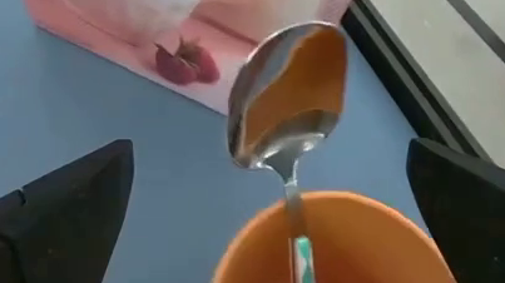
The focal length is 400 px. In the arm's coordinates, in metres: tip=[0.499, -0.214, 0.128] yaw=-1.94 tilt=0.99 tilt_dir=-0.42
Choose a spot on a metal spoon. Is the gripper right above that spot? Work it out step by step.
Metal spoon: pixel (290, 95)
Where the gripper would land: (266, 153)
Offset right in the picture ≈ 0.004 m
Offset up in the picture ≈ 0.007 m
Picture right, in the arm's axes = (cos(yaw), sin(yaw)) = (cos(-1.94), sin(-1.94)) = (-0.361, -0.933)
Picture up, in the arm's axes = (-sin(yaw), cos(yaw)) = (0.933, -0.361)
Move = offset right × picture right + offset up × picture up = 0.004 × (-0.361, -0.933) + 0.007 × (0.933, -0.361) = (0.005, -0.006) m
Goal = tip + move = (0.499, -0.214) + (0.005, -0.006) = (0.504, -0.220) m
Distance to move = √(0.005² + (-0.006)²) = 0.008 m
Lined up (within 0.02 m)? 0.008 < 0.02, so yes
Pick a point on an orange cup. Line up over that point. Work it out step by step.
Orange cup: pixel (330, 257)
Where the gripper would land: (266, 153)
Offset right in the picture ≈ 0.033 m
Offset up in the picture ≈ -0.013 m
Picture right, in the arm's axes = (cos(yaw), sin(yaw)) = (cos(-1.94), sin(-1.94)) = (-0.361, -0.933)
Picture up, in the arm's axes = (-sin(yaw), cos(yaw)) = (0.933, -0.361)
Move = offset right × picture right + offset up × picture up = 0.033 × (-0.361, -0.933) + (-0.013) × (0.933, -0.361) = (-0.024, -0.026) m
Goal = tip + move = (0.499, -0.214) + (-0.024, -0.026) = (0.475, -0.240) m
Distance to move = √((-0.024)² + (-0.026)²) = 0.035 m
Already lined up (within 0.02 m)? 0.035 ≥ 0.02, so no
